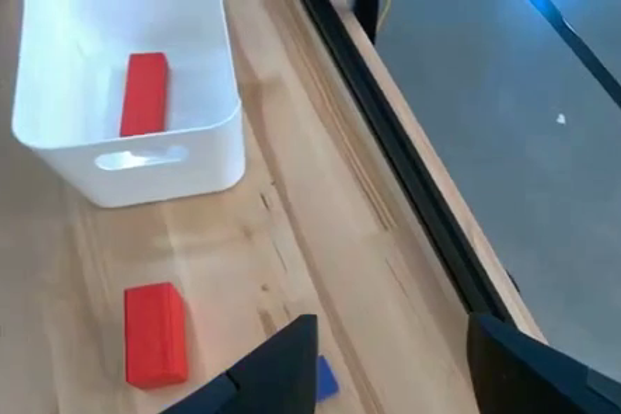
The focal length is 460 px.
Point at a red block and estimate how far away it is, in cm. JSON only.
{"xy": [154, 303], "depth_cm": 28.8}
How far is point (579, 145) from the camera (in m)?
1.61
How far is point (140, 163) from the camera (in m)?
0.30
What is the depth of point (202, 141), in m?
0.30
